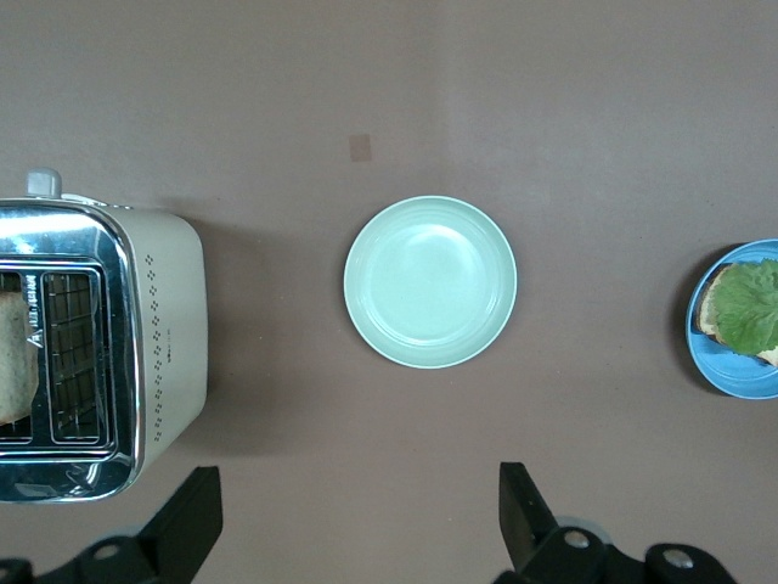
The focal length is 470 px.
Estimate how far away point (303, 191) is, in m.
0.541
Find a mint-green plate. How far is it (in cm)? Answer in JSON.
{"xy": [430, 282], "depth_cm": 55.6}
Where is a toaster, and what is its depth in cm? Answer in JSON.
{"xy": [103, 315], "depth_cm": 36.7}
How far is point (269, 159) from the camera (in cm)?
53.5
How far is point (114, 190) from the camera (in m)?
0.529
